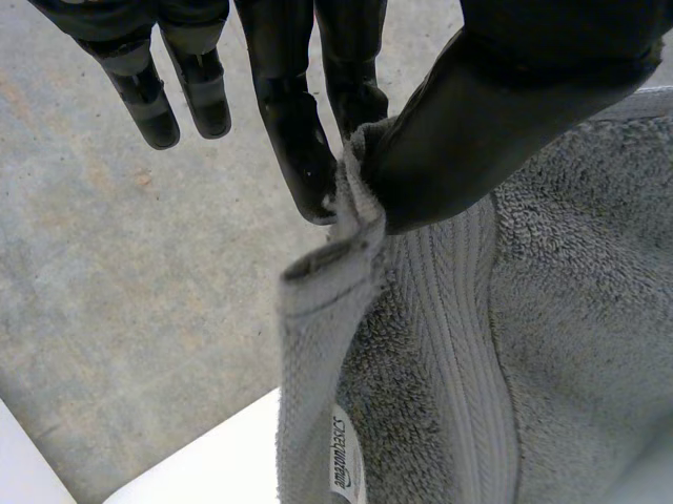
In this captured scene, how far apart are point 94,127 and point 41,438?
47.3 cm

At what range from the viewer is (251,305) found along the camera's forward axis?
0.707m

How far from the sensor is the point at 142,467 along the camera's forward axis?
656 mm

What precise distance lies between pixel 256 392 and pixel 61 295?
0.340 meters

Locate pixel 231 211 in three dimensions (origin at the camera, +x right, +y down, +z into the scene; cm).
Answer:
(-17.7, -7.4, 69.1)

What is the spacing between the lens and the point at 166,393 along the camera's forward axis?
2.186 ft

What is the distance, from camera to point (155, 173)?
650 mm

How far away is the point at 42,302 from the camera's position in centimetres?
60.6

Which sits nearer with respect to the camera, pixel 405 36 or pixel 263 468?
pixel 263 468

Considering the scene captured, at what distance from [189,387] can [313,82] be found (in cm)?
56.6

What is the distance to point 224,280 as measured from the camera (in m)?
0.691

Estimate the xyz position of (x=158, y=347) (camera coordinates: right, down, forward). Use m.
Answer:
(-0.288, 0.147, 0.660)

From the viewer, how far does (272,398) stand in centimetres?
69.0

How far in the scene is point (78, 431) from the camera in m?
0.626

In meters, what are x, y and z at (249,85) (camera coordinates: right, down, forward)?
(-0.148, -0.287, 0.693)

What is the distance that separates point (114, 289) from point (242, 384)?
0.259m

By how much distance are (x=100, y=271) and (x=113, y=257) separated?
1.08 inches

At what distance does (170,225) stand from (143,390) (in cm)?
26.8

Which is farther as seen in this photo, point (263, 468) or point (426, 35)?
point (426, 35)

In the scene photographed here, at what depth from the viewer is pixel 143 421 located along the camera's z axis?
2.153ft
